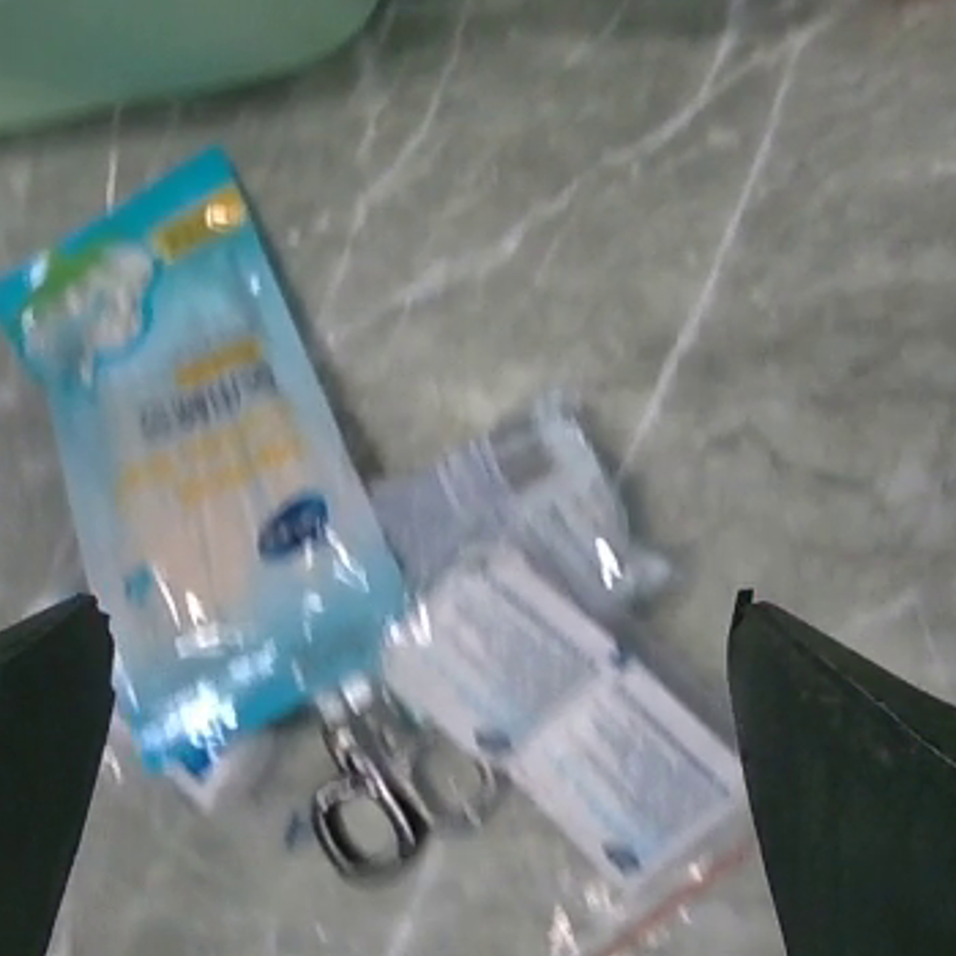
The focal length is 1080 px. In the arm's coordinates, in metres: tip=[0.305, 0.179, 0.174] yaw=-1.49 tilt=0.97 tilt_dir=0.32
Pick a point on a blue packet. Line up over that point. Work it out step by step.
Blue packet: at (239, 564)
Where the gripper would land: (619, 587)
Offset right in the picture: about -0.109 m
Offset up in the picture: about 0.005 m
Picture right, in the arm's axes = (cos(yaw), sin(yaw)) = (cos(-1.49), sin(-1.49)) = (0.081, -0.997)
Picture up, in the arm's axes = (-sin(yaw), cos(yaw)) = (0.997, 0.081)
Move = offset right * picture right + offset up * picture up = -0.109 * (0.081, -0.997) + 0.005 * (0.997, 0.081) = (-0.004, 0.109) m
Target = tip + move = (0.305, 0.179) + (-0.004, 0.109) = (0.301, 0.288) m
Distance to move = sqrt((-0.004)^2 + 0.109^2) = 0.109 m
Lined up to begin with (within 0.02 m)? 0.109 >= 0.02, so no
